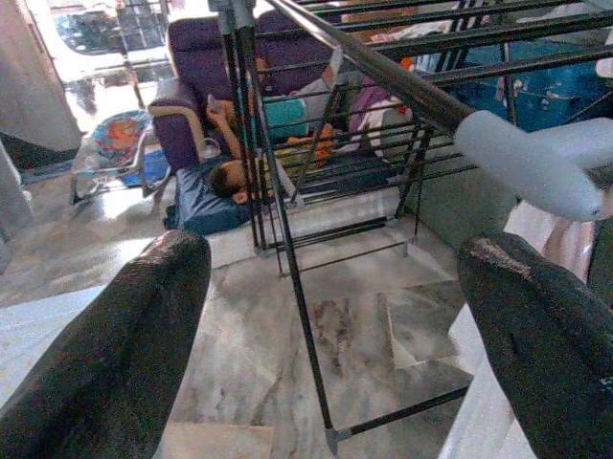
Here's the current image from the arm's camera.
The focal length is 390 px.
### At what distance from the camera does the point at (397, 378) appear?
A) 50 centimetres B) 13 centimetres C) 99 centimetres D) 25 centimetres
C) 99 centimetres

### How far away from the viewer does the point at (129, 330) sit?
A) 6 centimetres B) 4 centimetres
A) 6 centimetres

### what is distance of the point at (360, 318) to the camera
A) 117 centimetres B) 75 centimetres
A) 117 centimetres

### If you measured from the camera, would the point at (389, 361) or the point at (334, 308) be closer?
A) the point at (389, 361) B) the point at (334, 308)
A) the point at (389, 361)

### How far is the point at (279, 382) from where the picture was taken?
A) 265 centimetres B) 102 centimetres C) 164 centimetres
B) 102 centimetres

### What depth would a depth sensor at the camera report for the point at (533, 275)?
A) 7 centimetres B) 31 centimetres C) 12 centimetres D) 19 centimetres
A) 7 centimetres

### Taking depth into account, what's the distance between the point at (334, 308) and the point at (389, 361)?
A) 10 centimetres B) 38 centimetres C) 25 centimetres D) 16 centimetres
C) 25 centimetres

